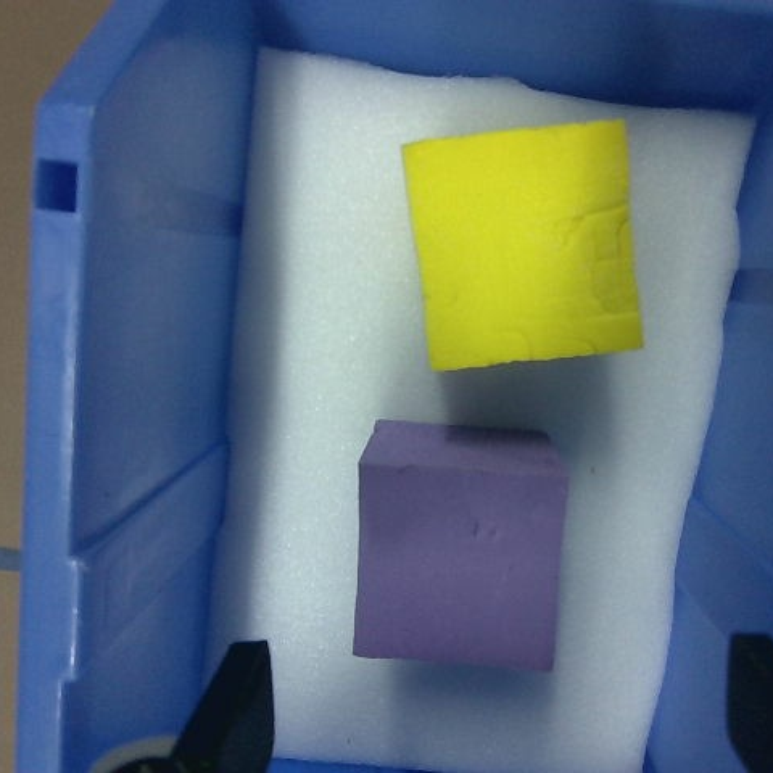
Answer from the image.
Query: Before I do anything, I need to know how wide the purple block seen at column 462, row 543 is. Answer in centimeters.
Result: About 5.7 centimeters across.
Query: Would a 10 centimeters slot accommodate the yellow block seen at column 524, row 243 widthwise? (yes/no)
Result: yes
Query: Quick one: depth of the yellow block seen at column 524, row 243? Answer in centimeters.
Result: Somewhere near 20.0 centimeters.
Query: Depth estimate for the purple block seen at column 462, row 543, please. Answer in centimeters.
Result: I'd estimate 21.2 centimeters.
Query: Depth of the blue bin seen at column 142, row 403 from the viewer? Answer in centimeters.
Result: 20.0 centimeters.
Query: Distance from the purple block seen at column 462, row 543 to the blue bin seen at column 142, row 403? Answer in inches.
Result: The distance is about 3.8 inches.
